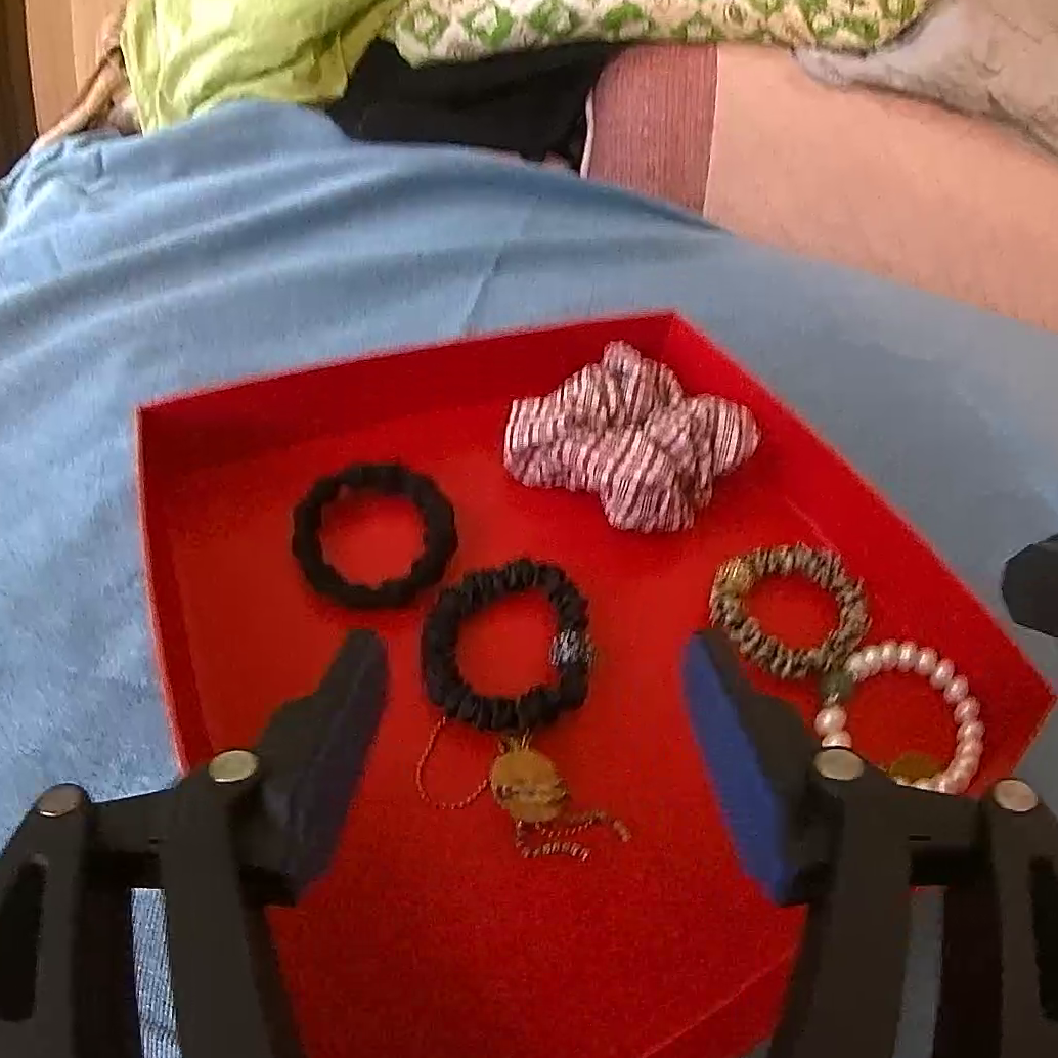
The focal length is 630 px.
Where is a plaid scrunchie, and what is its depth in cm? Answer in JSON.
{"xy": [630, 440], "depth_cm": 21.3}
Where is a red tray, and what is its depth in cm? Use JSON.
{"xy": [216, 614], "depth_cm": 16.9}
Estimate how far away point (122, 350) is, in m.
0.241
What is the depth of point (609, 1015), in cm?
10.7
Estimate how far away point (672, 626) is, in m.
0.195
